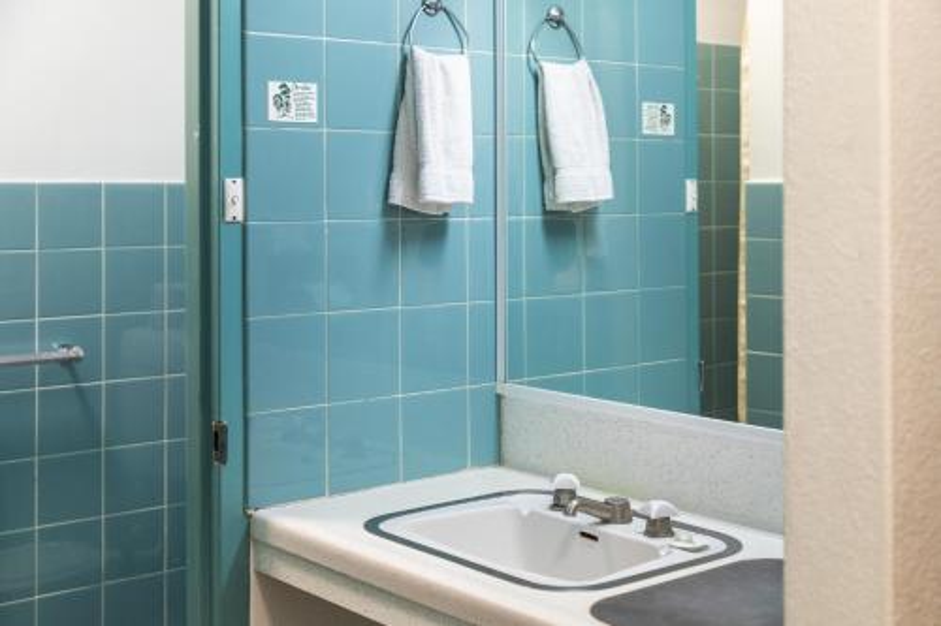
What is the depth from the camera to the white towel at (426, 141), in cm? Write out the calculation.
Opposite edges: (446, 53), (429, 214)
Real size across the view ~ 29.5 cm
Size in the image = sqrt((446 - 429)**2 + (214 - 53)**2) = 162 px
Focal length ~ 1160 px
Depth = focal length * real size / size in the image = 1160 * 29.5 / 162 = 211.2 cm
